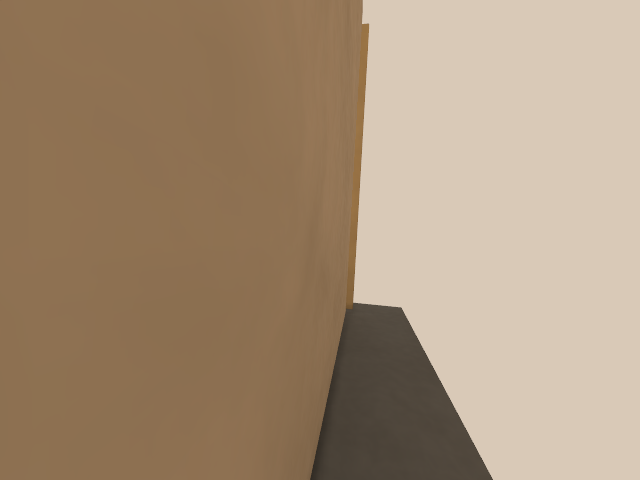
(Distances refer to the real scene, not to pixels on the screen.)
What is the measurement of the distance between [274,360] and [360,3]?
195.7 cm

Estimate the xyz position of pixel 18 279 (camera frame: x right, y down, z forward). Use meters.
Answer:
(-0.080, 0.010, 0.065)

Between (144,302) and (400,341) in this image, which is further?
(400,341)

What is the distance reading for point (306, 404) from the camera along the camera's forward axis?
483 millimetres

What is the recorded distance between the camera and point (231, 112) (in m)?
0.160

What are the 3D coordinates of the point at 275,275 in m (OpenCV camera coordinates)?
(-0.048, 0.038, 0.262)

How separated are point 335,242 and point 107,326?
2.513 feet

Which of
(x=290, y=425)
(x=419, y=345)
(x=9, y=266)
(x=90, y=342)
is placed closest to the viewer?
(x=9, y=266)

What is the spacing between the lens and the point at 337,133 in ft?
2.367

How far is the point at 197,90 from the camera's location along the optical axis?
12.7 centimetres

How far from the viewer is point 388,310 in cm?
195.2

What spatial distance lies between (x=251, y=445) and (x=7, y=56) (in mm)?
287

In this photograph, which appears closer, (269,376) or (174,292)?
(174,292)

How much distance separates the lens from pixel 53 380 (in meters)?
0.074

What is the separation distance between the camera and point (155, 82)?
0.336 feet

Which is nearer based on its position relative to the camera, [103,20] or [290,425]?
[103,20]

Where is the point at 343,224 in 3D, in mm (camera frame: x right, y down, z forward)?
(111, -73, 1147)

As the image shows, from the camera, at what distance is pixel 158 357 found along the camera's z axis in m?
0.112

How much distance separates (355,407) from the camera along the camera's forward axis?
0.845 m

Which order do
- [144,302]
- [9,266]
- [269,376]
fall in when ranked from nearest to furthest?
[9,266], [144,302], [269,376]

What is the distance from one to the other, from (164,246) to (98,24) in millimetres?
80

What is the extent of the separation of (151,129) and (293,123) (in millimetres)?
217

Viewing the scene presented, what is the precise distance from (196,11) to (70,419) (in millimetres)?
180
